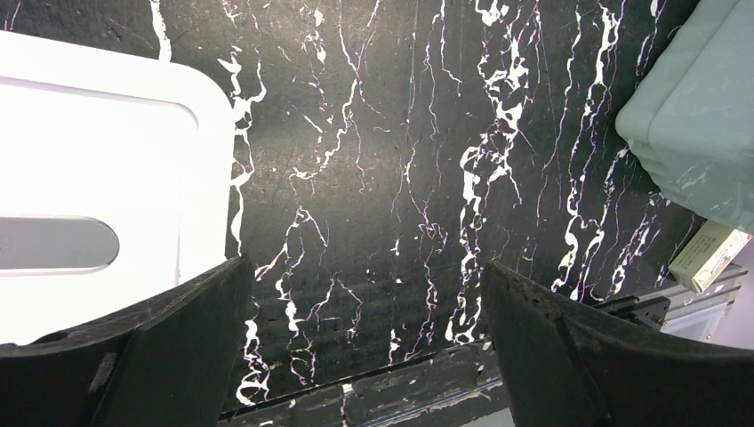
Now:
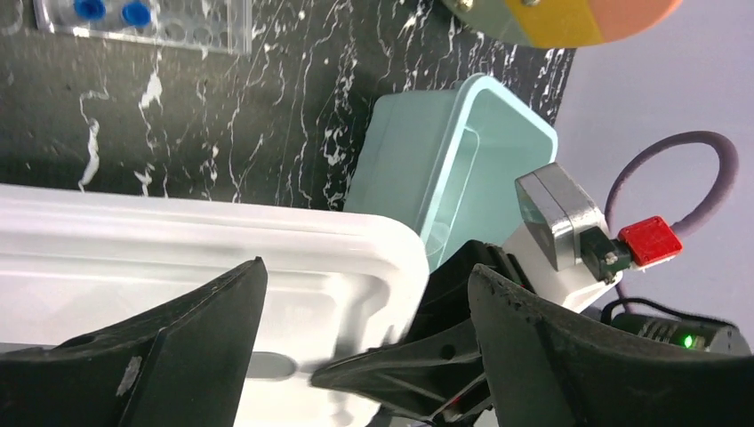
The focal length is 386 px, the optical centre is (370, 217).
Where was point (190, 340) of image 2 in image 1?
on the gripper
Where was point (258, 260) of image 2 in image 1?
moved
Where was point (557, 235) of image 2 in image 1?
out of view
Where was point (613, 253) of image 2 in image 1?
moved
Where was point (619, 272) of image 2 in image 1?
moved
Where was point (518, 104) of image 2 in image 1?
out of view
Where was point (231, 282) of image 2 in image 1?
on the gripper
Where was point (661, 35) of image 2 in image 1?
out of view
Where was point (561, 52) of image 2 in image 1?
out of view
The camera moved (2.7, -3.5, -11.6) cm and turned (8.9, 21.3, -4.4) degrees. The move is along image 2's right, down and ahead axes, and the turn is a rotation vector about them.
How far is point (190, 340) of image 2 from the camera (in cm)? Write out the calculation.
Same point in image 1: it moves with the camera, so can't triangulate
Estimated depth: about 8.6 cm
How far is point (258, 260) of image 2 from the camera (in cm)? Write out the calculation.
Same point in image 1: it moved, so can't triangulate
Estimated depth: about 13.9 cm
